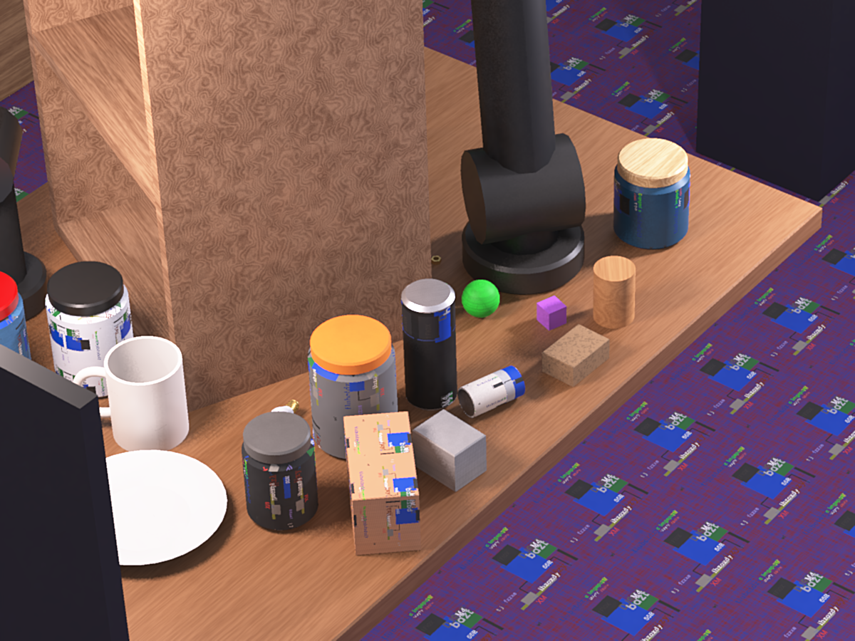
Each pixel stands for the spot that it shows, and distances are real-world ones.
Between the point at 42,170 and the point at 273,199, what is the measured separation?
6.710 feet

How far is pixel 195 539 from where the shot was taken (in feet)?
8.925

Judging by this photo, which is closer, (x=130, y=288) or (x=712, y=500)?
(x=130, y=288)

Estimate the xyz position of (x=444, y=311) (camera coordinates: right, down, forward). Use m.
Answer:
(0.017, -0.009, 2.808)

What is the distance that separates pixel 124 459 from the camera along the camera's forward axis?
2.813 metres

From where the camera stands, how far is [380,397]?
2.784 meters

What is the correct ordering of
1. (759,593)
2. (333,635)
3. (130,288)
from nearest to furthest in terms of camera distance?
(333,635)
(130,288)
(759,593)

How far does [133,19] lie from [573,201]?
0.499m

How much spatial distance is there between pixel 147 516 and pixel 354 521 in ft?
0.708

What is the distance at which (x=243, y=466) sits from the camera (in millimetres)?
2726

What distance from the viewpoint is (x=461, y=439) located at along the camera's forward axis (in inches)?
109.28

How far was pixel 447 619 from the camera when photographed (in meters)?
3.902

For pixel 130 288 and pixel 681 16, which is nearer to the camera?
pixel 130 288

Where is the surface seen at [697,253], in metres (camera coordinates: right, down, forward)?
(0.292, -0.073, 3.080)

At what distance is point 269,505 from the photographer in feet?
8.936

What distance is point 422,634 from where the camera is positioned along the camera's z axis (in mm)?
3881

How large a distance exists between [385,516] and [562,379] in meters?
0.310

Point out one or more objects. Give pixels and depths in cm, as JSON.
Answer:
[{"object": "box", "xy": [575, 355], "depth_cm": 290.6}]
